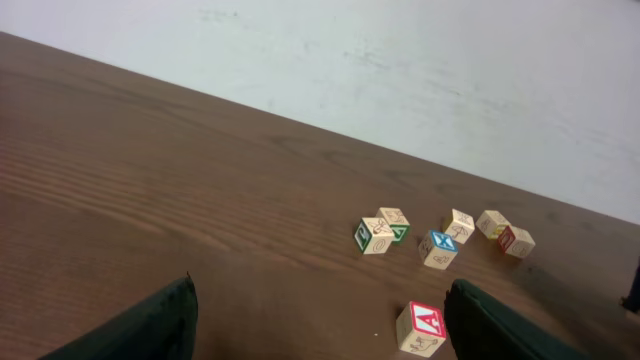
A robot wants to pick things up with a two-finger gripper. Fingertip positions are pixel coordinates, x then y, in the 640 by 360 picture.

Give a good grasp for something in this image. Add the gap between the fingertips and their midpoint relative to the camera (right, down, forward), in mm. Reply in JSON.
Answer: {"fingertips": [[350, 219], [392, 265]], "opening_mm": 75, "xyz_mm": [55, 69, 372]}

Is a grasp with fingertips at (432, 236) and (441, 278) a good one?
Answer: Yes

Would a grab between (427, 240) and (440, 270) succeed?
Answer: Yes

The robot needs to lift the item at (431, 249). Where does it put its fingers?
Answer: [[412, 239], [456, 270]]

